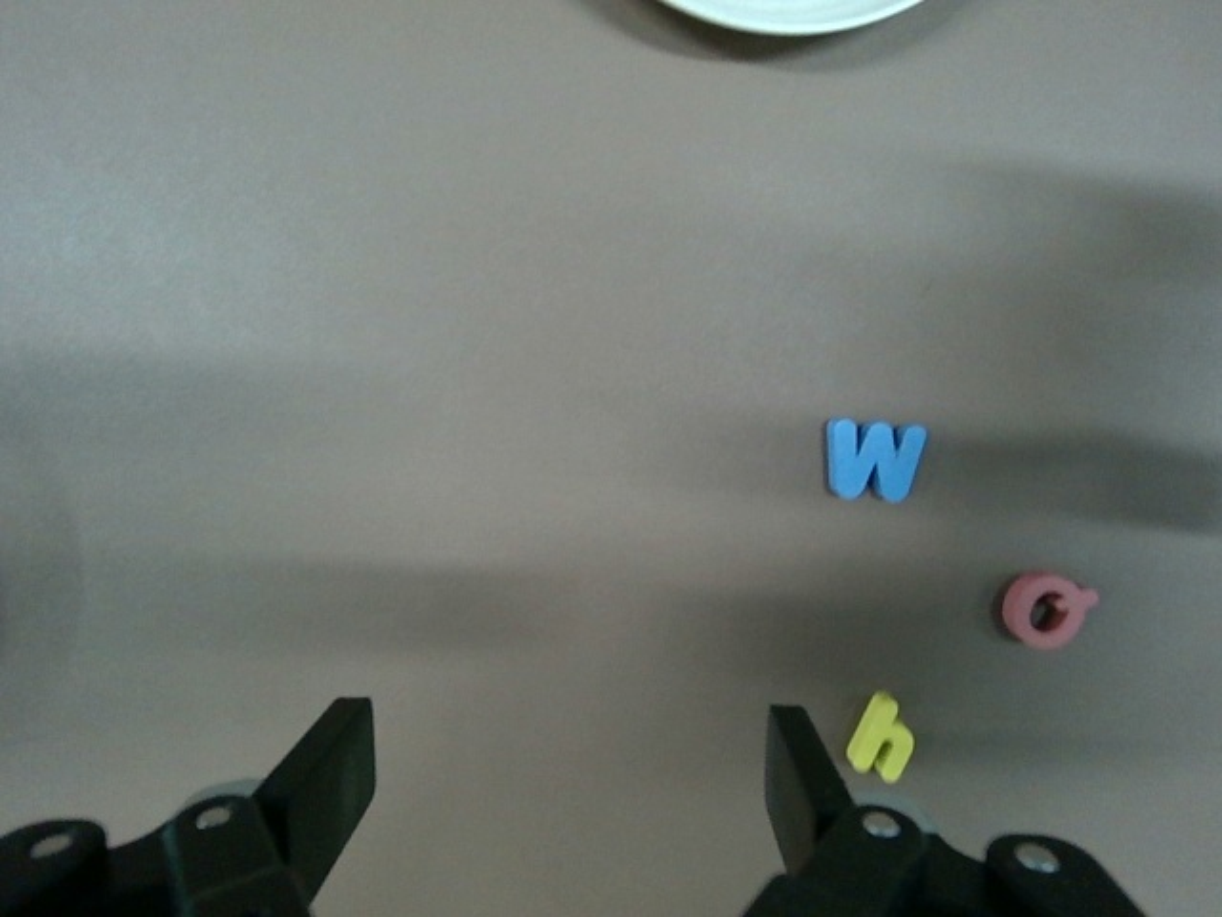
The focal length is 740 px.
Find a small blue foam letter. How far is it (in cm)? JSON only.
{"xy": [881, 457], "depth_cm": 29.7}
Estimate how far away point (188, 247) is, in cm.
26.8
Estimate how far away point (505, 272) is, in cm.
28.0
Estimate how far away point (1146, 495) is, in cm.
31.9
